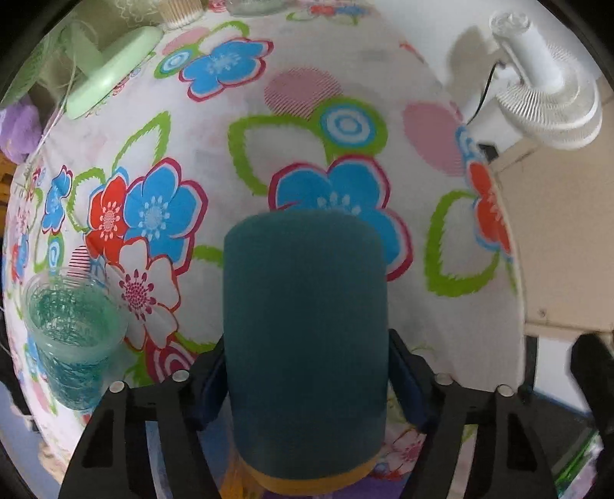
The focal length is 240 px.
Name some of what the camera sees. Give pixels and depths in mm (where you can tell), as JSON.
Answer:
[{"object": "glittery teal cup", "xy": [69, 338]}, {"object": "flowered tablecloth", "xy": [307, 115], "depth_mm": 129}]

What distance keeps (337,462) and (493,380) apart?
0.439ft

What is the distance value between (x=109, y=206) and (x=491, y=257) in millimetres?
276

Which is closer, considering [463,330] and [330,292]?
[330,292]

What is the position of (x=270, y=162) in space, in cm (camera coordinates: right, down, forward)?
(-2.2, -6.1, 12.7)

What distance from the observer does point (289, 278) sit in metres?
0.075

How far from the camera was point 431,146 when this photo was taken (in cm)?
12.7

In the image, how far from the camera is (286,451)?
66mm

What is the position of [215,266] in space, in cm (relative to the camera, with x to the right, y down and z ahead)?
(-5.1, -0.1, 12.4)

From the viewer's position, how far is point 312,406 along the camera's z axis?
0.226 ft

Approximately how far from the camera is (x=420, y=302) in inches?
4.78

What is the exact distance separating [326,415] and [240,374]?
34mm

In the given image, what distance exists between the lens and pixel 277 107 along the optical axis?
12.9 centimetres

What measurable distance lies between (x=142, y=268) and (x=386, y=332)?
145 millimetres

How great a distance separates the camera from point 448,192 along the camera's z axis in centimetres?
12.5

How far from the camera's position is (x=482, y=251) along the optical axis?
0.123 m

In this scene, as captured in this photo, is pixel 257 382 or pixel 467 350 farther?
pixel 467 350
